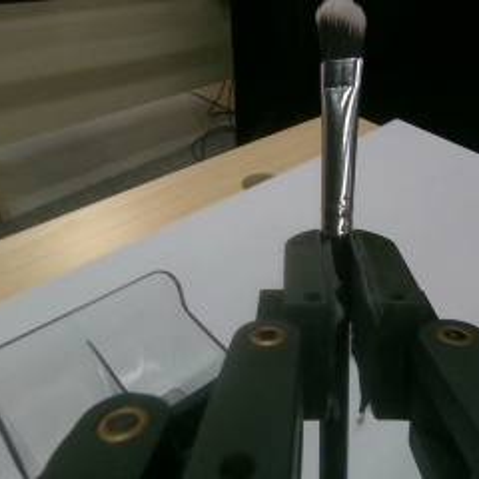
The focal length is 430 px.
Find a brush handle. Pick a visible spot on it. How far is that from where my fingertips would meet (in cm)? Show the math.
Where the fingertips would meet: at (332, 268), depth ≈ 11.4 cm
Brush handle: at (340, 70), depth ≈ 9.0 cm
Ahead = object depth − fingertip depth = 9.0 − 11.4 = -2.4 cm
Right of the fingertips ≈ 0.0 cm
Down from the fingertips ≈ -4.2 cm
Total distance = √(ahead² + right² + down²) = √((-2.4)² + 0.0² + (-4.2)²) = 4.8 cm
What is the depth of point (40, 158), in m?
1.656
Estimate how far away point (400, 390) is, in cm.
8.1
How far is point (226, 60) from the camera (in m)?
1.834
